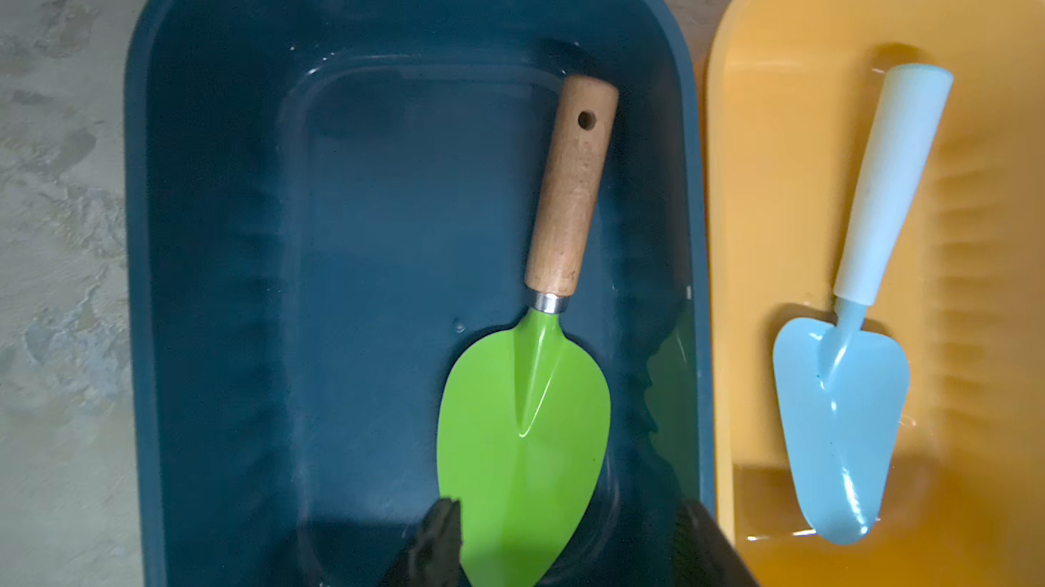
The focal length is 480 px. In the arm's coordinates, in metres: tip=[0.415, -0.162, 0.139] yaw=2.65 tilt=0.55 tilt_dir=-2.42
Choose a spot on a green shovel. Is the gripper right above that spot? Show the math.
Green shovel: at (526, 428)
Spot straight below the gripper: (525, 393)
Gap right in the image ~ 0.000 m
Gap up in the image ~ -0.013 m
Image right, in the arm's axes = (cos(yaw), sin(yaw)) = (cos(2.65), sin(2.65)) = (-0.882, 0.472)
Image up, in the arm's axes = (-sin(yaw), cos(yaw)) = (-0.472, -0.882)
Move = gap right * image right + gap up * image up = 0.000 * (-0.882, 0.472) + (-0.013) * (-0.472, -0.882) = (0.006, 0.011) m
Goal = tip + move = (0.415, -0.162) + (0.006, 0.011) = (0.421, -0.151) m
Distance to move = sqrt(0.006**2 + 0.011**2) = 0.013 m
Lined up (within 0.02 m)? 0.013 < 0.02, so yes
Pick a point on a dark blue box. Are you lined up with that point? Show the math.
Dark blue box: at (205, 206)
Spot straight below the gripper: (525, 393)
Gap right in the image ~ -0.103 m
Gap up in the image ~ 0.066 m
Image right, in the arm's axes = (cos(yaw), sin(yaw)) = (cos(2.65), sin(2.65)) = (-0.882, 0.472)
Image up, in the arm's axes = (-sin(yaw), cos(yaw)) = (-0.472, -0.882)
Move = gap right * image right + gap up * image up = -0.103 * (-0.882, 0.472) + 0.066 * (-0.472, -0.882) = (0.060, -0.107) m
Goal = tip + move = (0.415, -0.162) + (0.060, -0.107) = (0.475, -0.269) m
Distance to move = sqrt(0.060**2 + (-0.107)**2) = 0.123 m
Lined up (within 0.02 m)? 0.123 >= 0.02, so no
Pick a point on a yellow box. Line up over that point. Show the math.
Yellow box: at (1024, 279)
Spot straight below the gripper: (525, 393)
Gap right in the image ~ 0.214 m
Gap up in the image ~ 0.043 m
Image right, in the arm's axes = (cos(yaw), sin(yaw)) = (cos(2.65), sin(2.65)) = (-0.882, 0.472)
Image up, in the arm's axes = (-sin(yaw), cos(yaw)) = (-0.472, -0.882)
Move = gap right * image right + gap up * image up = 0.214 * (-0.882, 0.472) + 0.043 * (-0.472, -0.882) = (-0.209, 0.063) m
Goal = tip + move = (0.415, -0.162) + (-0.209, 0.063) = (0.206, -0.099) m
Distance to move = sqrt((-0.209)**2 + 0.063**2) = 0.218 m
Lined up before moving (within 0.02 m)? 0.218 >= 0.02, so no
